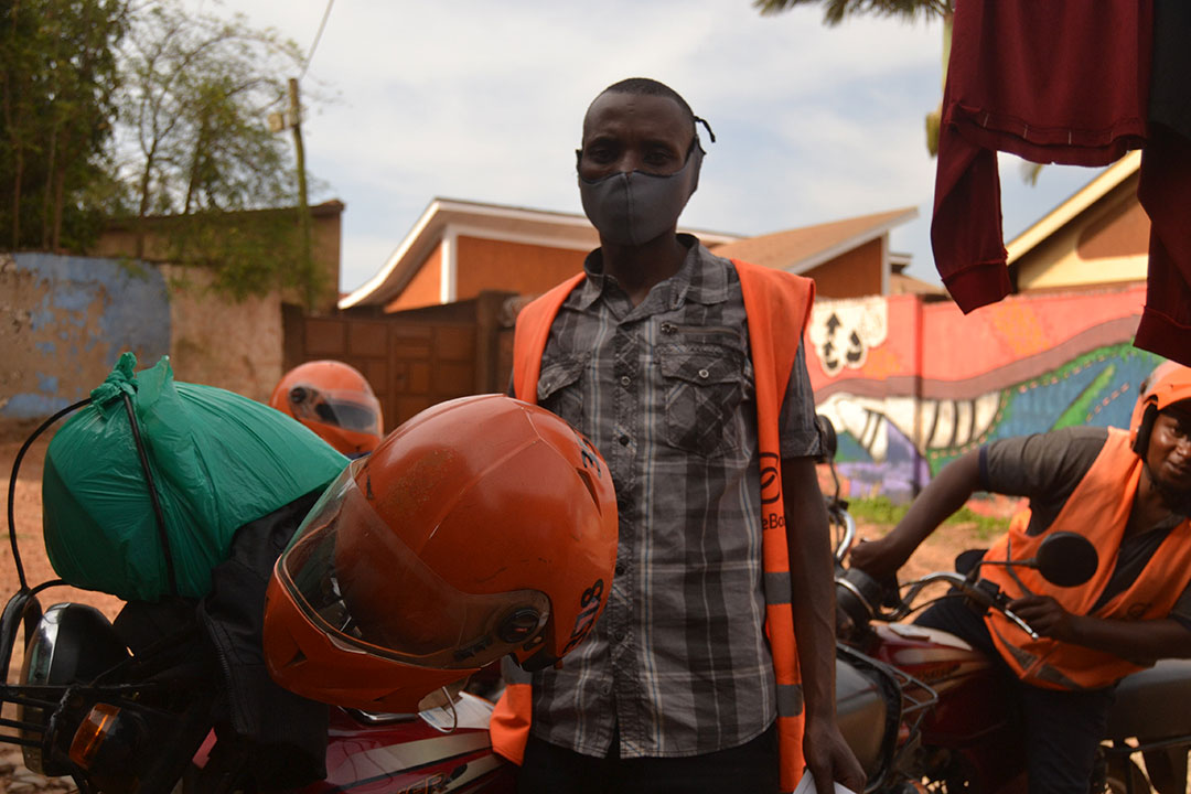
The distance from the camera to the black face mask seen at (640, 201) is 167 centimeters.
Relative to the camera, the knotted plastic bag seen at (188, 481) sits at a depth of 140 centimeters.
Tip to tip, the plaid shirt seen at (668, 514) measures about 61 centimeters.
